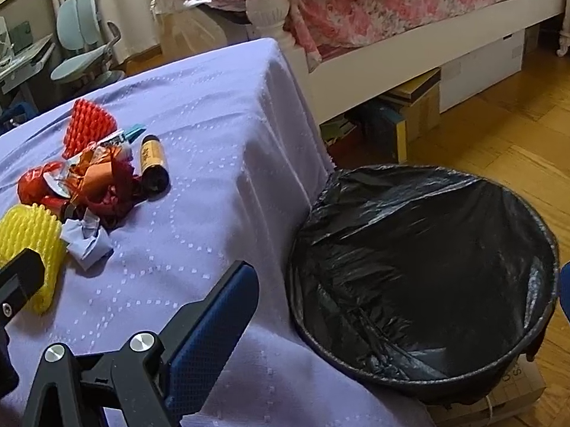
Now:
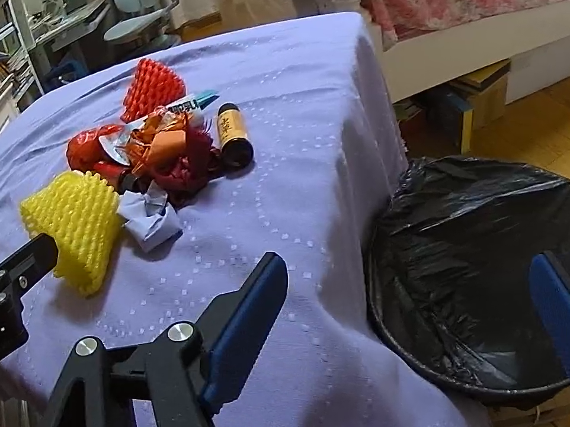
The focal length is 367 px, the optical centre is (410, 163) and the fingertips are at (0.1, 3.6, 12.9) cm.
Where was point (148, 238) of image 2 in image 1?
[85, 258]
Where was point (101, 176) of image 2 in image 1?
[45, 207]
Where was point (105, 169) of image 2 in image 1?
[50, 202]
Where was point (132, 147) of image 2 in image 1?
[70, 180]
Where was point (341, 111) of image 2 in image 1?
[245, 133]
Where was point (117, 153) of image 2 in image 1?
[59, 187]
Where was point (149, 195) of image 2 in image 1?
[85, 221]
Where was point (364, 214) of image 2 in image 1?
[280, 227]
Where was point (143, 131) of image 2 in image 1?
[79, 166]
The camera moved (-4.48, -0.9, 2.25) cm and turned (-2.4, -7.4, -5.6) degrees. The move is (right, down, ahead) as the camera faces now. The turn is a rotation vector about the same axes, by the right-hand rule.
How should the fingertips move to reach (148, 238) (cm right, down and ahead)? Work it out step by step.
Same point in image 1: (85, 258)
Lens distortion: too large to triangulate
Depth ~ 17.3 cm
Right of the camera ~ -15.5 cm
Down from the camera ~ 4.5 cm
Offset = (right, down, depth) - fingertips = (-15.5, 4.5, 17.3) - (0.1, 3.6, 12.9) = (-15.6, 0.9, 4.4) cm
Would closing now pinch that exact spot? no
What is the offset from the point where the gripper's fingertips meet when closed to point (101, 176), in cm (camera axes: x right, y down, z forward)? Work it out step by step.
Same point in image 1: (45, 207)
Lens distortion: too large to triangulate
Depth ~ 21.3 cm
Right of the camera ~ -24.5 cm
Down from the camera ~ 1.1 cm
Offset = (right, down, depth) - fingertips = (-24.5, 1.1, 21.3) - (0.1, 3.6, 12.9) = (-24.6, -2.5, 8.4) cm
Would closing now pinch that exact spot? no
